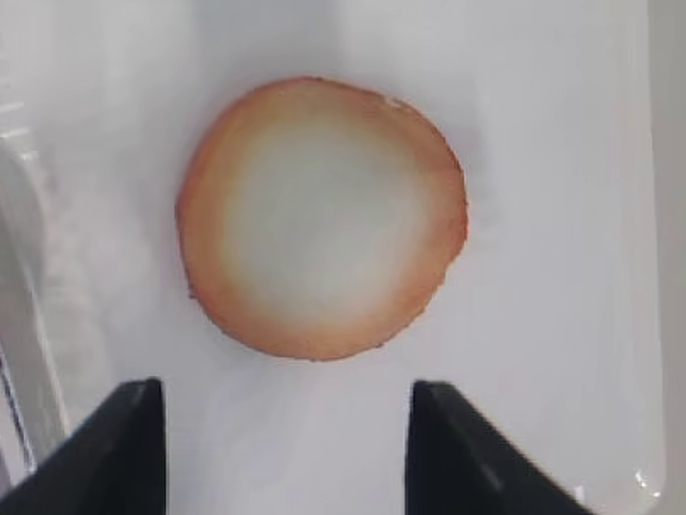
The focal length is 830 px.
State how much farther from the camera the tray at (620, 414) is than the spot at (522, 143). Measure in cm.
About 4.6 centimeters
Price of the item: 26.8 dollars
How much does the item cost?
The item costs 26.8 dollars.
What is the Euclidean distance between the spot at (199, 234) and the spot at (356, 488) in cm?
About 12.5 centimeters
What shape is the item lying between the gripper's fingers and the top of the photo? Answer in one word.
Round
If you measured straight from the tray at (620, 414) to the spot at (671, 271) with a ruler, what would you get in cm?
About 6.1 centimeters
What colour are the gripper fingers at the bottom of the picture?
Black
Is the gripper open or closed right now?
Open
